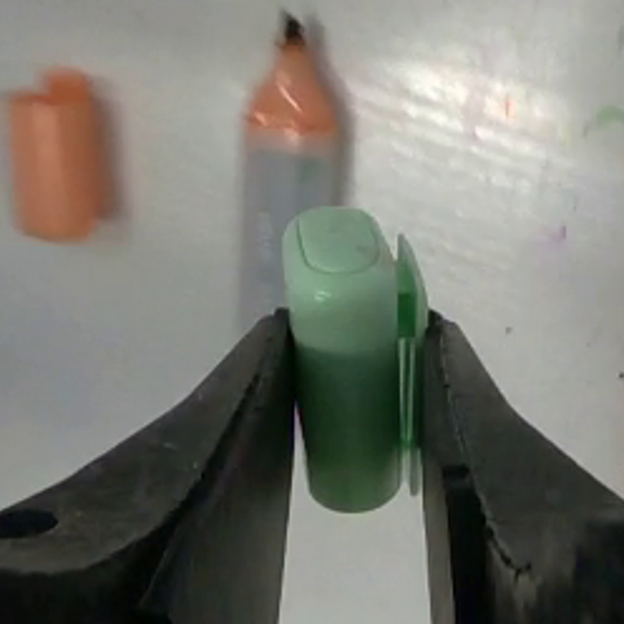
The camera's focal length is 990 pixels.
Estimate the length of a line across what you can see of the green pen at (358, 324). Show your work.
True span ~ 4.6 cm
Edges: (347, 207), (377, 503)
Span in pixels = sqrt((377 - 347)**2 + (503 - 207)**2) = 298 px
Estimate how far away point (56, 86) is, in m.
0.268
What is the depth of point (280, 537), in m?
0.134
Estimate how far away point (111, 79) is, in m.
0.265
